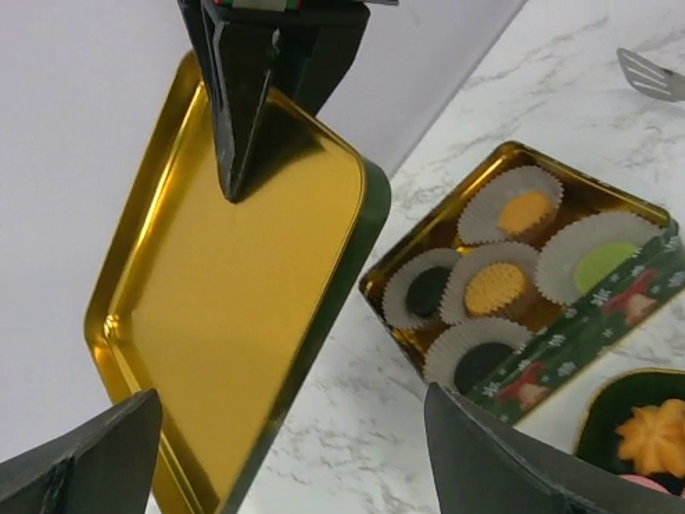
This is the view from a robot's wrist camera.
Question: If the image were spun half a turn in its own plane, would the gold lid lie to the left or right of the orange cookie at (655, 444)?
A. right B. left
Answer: A

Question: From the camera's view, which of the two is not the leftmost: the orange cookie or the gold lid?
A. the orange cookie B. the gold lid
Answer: A

